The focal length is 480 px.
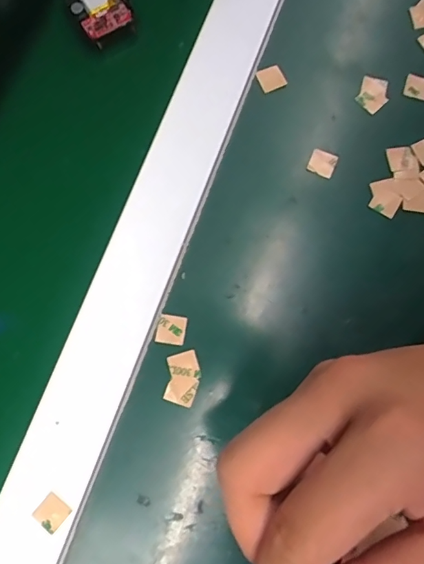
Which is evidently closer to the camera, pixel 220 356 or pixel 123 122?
pixel 123 122

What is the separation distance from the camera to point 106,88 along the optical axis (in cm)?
30.1

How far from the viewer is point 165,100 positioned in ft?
0.959

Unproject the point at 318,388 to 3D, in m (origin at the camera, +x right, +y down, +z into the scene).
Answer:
(0.035, 0.035, 0.160)

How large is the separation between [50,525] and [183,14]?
0.988ft

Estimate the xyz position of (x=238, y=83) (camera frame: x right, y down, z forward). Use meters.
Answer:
(0.017, -0.125, 0.300)

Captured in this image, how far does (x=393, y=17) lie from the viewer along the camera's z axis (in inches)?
12.94

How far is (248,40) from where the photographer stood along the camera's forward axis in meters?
0.308

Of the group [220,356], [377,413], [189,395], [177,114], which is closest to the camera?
[377,413]

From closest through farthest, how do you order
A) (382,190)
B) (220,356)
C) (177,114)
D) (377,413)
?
(377,413) → (382,190) → (177,114) → (220,356)

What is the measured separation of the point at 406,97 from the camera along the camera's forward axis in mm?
309

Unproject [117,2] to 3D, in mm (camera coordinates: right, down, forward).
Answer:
(-60, -178, 302)

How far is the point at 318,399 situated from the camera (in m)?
0.157

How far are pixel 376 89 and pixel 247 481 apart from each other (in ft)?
0.829

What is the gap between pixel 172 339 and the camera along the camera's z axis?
10.33 inches

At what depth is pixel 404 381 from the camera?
15.7 cm

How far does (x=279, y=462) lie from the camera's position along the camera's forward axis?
15.4 centimetres

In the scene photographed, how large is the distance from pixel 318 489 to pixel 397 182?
0.208m

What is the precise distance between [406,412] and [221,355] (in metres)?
0.344

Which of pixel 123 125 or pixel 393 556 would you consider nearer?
pixel 393 556

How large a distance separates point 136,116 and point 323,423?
21.6 centimetres

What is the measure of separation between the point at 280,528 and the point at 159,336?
134 millimetres

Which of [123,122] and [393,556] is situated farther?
[123,122]
